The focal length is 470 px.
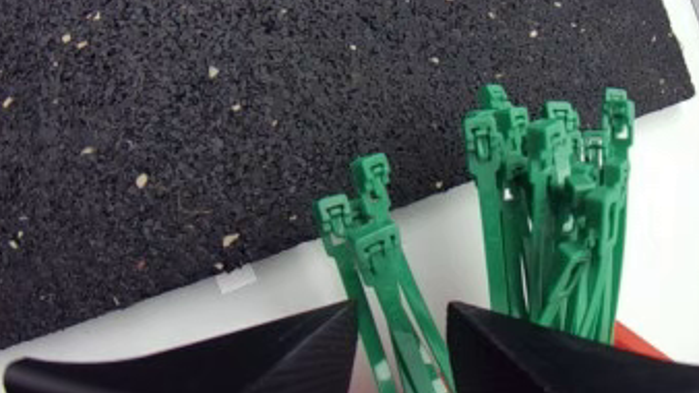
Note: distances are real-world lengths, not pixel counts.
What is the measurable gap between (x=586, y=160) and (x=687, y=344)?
24.7cm

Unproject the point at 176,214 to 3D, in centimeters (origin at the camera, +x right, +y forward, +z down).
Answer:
(-6.1, 15.8, 0.6)

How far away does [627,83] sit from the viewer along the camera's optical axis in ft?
0.766

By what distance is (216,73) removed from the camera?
0.539 ft

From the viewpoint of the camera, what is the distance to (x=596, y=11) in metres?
0.230

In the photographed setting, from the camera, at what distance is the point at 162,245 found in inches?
6.12

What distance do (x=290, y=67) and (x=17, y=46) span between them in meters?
0.111

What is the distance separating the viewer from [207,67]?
0.164 meters

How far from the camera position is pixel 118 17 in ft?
0.502

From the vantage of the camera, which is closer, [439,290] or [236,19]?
[236,19]

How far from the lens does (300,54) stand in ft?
0.573

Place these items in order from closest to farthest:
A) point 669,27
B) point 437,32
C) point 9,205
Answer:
point 9,205
point 437,32
point 669,27

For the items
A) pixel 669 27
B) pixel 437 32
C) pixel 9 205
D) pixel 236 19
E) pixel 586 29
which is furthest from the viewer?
pixel 669 27

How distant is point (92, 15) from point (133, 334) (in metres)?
0.119

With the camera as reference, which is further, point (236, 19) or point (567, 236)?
point (236, 19)

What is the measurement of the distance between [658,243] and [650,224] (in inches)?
0.62

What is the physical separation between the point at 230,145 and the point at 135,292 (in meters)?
0.063

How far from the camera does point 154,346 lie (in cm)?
16.1

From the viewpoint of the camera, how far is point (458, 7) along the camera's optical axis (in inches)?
7.81

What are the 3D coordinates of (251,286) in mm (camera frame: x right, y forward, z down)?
(-38, 174, 34)

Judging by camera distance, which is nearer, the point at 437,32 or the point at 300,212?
the point at 300,212

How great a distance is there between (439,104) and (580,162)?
0.265ft

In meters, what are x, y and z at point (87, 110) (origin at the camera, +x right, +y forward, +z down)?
(-0.095, 0.149, -0.030)
